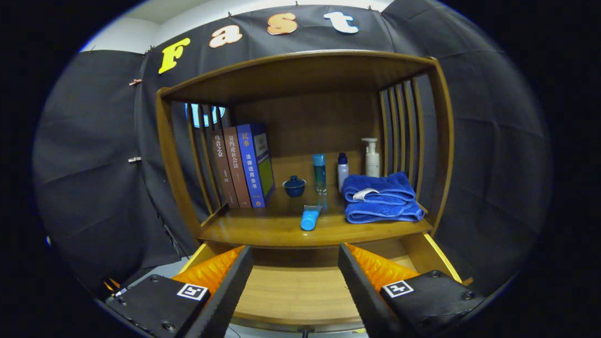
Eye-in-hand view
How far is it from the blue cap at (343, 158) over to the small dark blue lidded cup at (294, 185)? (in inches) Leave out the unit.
6.8
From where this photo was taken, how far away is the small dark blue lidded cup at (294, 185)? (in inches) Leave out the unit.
21.0
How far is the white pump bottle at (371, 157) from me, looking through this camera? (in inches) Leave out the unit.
20.5
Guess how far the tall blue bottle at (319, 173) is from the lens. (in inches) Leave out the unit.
21.3
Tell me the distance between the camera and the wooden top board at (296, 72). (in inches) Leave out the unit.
12.4
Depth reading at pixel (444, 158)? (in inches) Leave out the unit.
9.7
